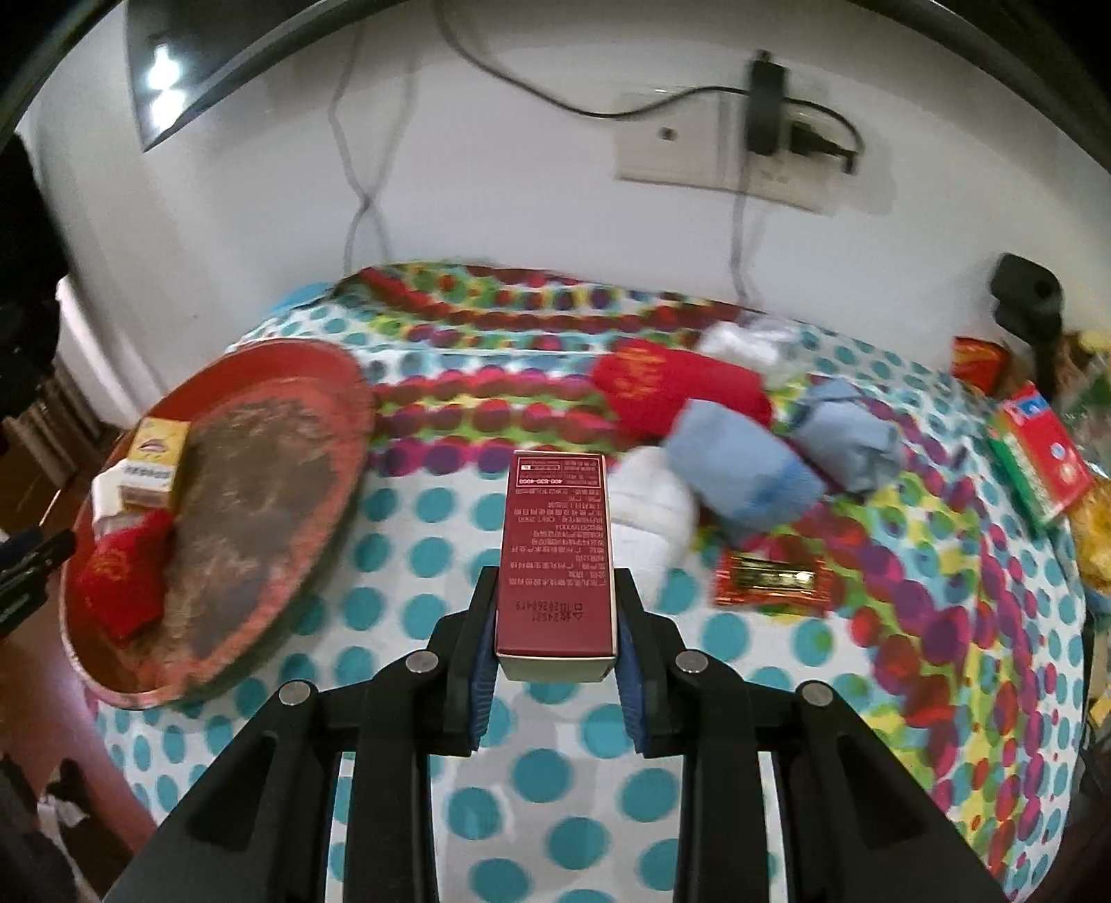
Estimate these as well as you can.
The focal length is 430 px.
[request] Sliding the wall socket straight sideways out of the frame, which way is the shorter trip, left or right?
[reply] right
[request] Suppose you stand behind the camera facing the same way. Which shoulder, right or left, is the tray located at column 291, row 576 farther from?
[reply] right
